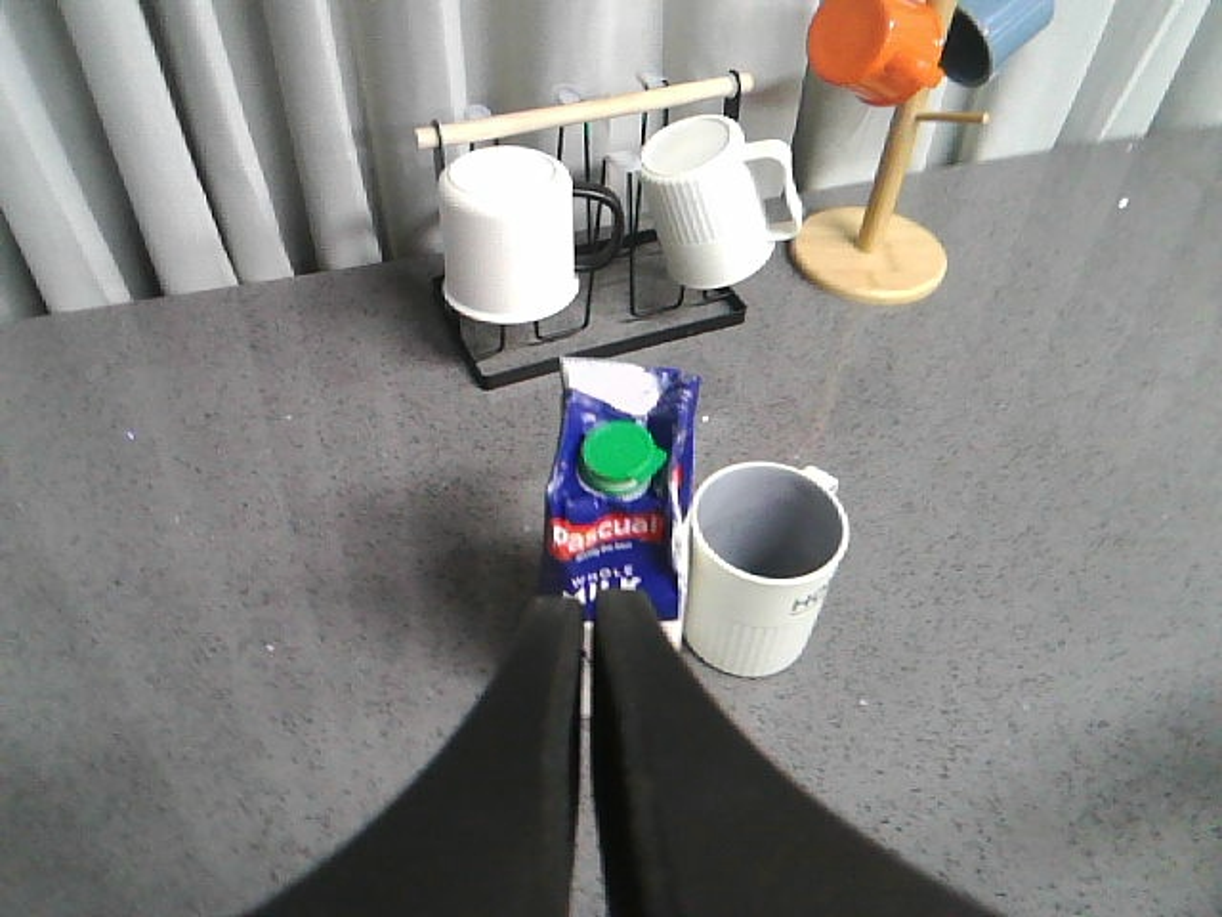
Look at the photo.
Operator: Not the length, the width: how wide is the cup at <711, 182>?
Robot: 100 millimetres
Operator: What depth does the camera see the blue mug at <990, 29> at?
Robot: Looks like 681 millimetres.
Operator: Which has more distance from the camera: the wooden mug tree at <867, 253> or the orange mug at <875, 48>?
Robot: My answer is the wooden mug tree.
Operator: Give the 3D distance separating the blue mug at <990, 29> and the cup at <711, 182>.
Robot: Straight line: 244 millimetres.
